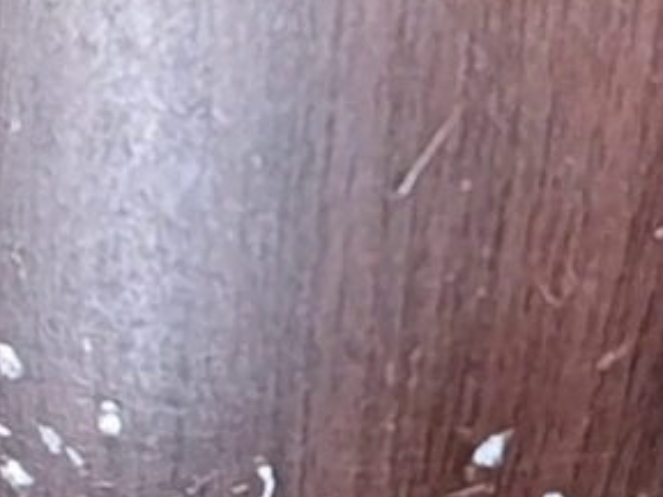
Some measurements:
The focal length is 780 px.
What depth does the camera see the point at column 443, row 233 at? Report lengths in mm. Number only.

70

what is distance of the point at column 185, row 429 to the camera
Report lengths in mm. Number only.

81

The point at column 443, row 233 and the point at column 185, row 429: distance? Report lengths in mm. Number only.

34

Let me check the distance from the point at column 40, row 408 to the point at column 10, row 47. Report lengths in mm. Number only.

39

